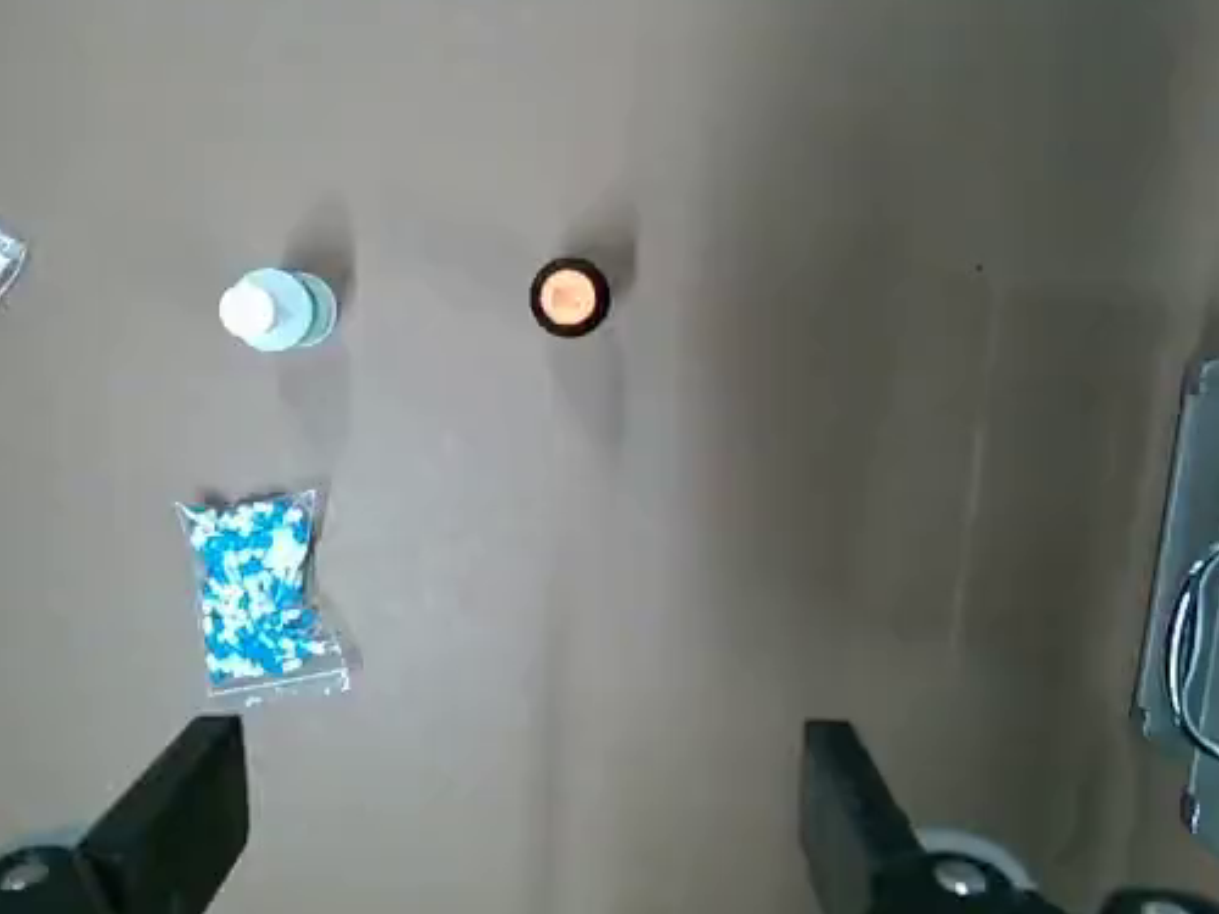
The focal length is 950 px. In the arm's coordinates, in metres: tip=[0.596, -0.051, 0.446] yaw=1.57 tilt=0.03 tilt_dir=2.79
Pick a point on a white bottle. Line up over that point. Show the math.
White bottle: at (276, 308)
Where the gripper would land: (571, 438)
Error right in the image ~ -0.157 m
Error up in the image ~ 0.081 m
Image right, in the arm's axes = (cos(yaw), sin(yaw)) = (cos(1.57), sin(1.57)) = (0.001, 1.000)
Image up, in the arm's axes = (-sin(yaw), cos(yaw)) = (-1.000, 0.001)
Move = error right * image right + error up * image up = -0.157 * (0.001, 1.000) + 0.081 * (-1.000, 0.001) = (-0.081, -0.157) m
New position = tip + move = (0.596, -0.051) + (-0.081, -0.157) = (0.515, -0.208) m
Distance to move = sqrt((-0.081)**2 + (-0.157)**2) = 0.177 m
Lined up to begin with (within 0.02 m)? 0.177 >= 0.02, so no
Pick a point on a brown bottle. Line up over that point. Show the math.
Brown bottle: at (569, 296)
Where the gripper would land: (571, 438)
Error right in the image ~ 0.001 m
Error up in the image ~ 0.086 m
Image right, in the arm's axes = (cos(yaw), sin(yaw)) = (cos(1.57), sin(1.57)) = (0.001, 1.000)
Image up, in the arm's axes = (-sin(yaw), cos(yaw)) = (-1.000, 0.001)
Move = error right * image right + error up * image up = 0.001 * (0.001, 1.000) + 0.086 * (-1.000, 0.001) = (-0.086, 0.001) m
New position = tip + move = (0.596, -0.051) + (-0.086, 0.001) = (0.510, -0.050) m
Distance to move = sqrt((-0.086)**2 + 0.001**2) = 0.086 m
Lined up to begin with (within 0.02 m)? 0.086 >= 0.02, so no
